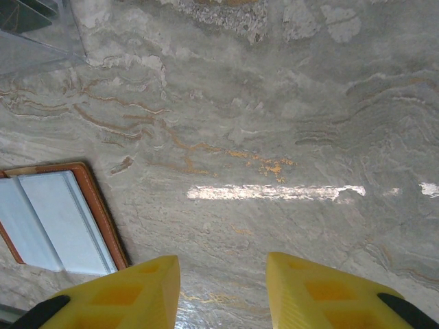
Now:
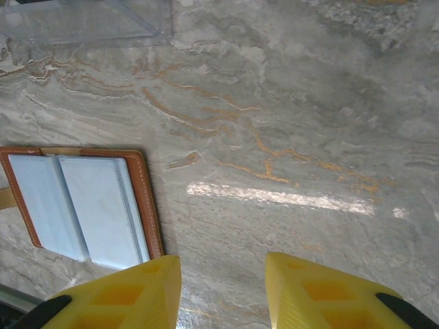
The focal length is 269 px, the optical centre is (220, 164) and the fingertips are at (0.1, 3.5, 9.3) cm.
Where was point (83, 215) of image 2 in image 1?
[49, 227]
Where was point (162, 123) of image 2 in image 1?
[96, 134]
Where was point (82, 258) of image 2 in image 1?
[58, 268]
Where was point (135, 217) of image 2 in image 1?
[92, 223]
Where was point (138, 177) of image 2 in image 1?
[87, 186]
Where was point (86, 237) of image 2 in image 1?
[56, 248]
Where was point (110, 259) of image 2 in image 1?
[81, 265]
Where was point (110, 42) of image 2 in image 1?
[38, 68]
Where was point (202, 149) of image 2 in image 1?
[132, 153]
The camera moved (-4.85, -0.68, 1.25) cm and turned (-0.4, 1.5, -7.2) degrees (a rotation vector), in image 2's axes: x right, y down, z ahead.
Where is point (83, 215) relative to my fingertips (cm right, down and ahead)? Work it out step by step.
In image 1: (49, 227)
Lens distortion: small
Corrected for the turn = (49, 227) rotated by (0.4, -1.5, 7.2) degrees = (33, 203)
Parallax in x = 33 - 83 = -50 px
Pixels from centre = 33 - 220 = -187 px
Depth = (focal length · move right - pixels from centre · move ahead) / parallax = (269 · (-4.85) - (-187) · 1.25) / (-50) = (-1304.65 - (-233.75)) / (-50) = -1070.9 / (-50) = 21.4 cm
Right of the camera = (x - centre x) · depth / focal length = (83 - 220) · 21.4 / 269 = -10.9 cm
Down from the camera = (y - centre y) · depth / focal length = (215 - 164) · 21.4 / 269 = 4.1 cm
Offset = (right, down, depth) - fingertips = (-10.9, 4.1, 21.4) - (0.1, 3.5, 9.3) = (-11.0, 0.6, 12.1) cm
Is that point where the fingertips would close? no
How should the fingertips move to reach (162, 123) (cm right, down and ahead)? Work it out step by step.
In image 1: (96, 134)
Lens distortion: small
Corrected for the turn = (96, 134) rotated by (0.4, -1.5, 7.2) degrees = (92, 116)
Parallax in x = 92 - 162 = -70 px
Pixels from centre = 92 - 220 = -128 px
Depth = (focal length · move right - pixels from centre · move ahead) / parallax = (269 · (-4.85) - (-128) · 1.25) / (-70) = (-1304.65 - (-160)) / (-70) = -1144.65 / (-70) = 16.4 cm
Right of the camera = (x - centre x) · depth / focal length = (162 - 220) · 16.4 / 269 = -3.5 cm
Down from the camera = (y - centre y) · depth / focal length = (123 - 164) · 16.4 / 269 = -2.5 cm
Offset = (right, down, depth) - fingertips = (-3.5, -2.5, 16.4) - (0.1, 3.5, 9.3) = (-3.6, -6.0, 7.1) cm
Is that point where the fingertips would close? no
